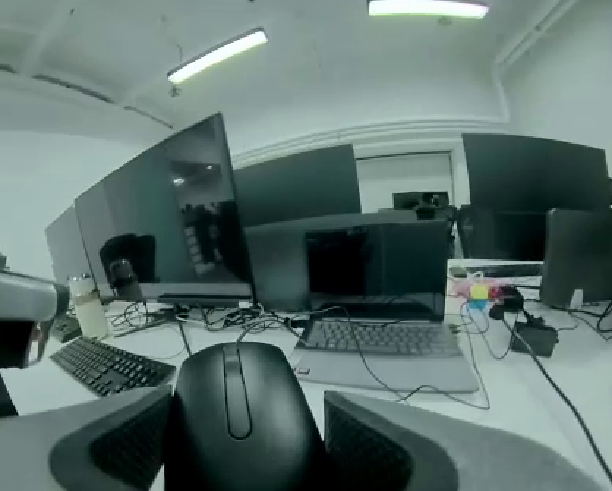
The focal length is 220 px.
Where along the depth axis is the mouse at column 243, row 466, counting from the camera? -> Approximately 2.3 in
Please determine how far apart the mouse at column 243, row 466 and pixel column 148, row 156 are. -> Approximately 20.9 in
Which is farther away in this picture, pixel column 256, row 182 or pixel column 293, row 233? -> Pixel column 256, row 182
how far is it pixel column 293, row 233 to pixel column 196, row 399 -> Approximately 19.0 in
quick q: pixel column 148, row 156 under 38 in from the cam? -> Yes
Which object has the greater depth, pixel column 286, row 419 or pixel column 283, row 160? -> Pixel column 283, row 160
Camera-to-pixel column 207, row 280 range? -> Approximately 16.3 in
